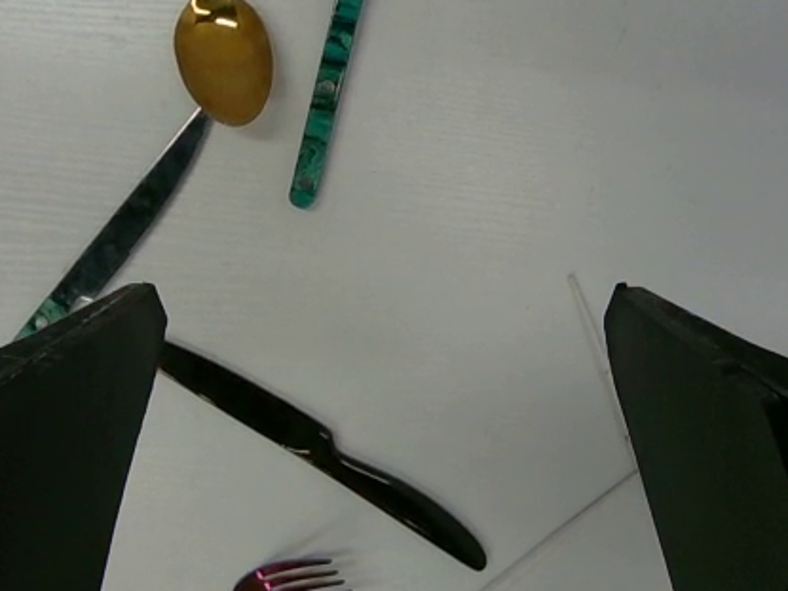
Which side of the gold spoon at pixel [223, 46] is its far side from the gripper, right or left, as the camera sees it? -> Left.
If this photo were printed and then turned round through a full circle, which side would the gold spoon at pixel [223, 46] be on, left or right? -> Left.
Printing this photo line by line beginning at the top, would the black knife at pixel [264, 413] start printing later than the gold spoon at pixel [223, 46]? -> Yes.
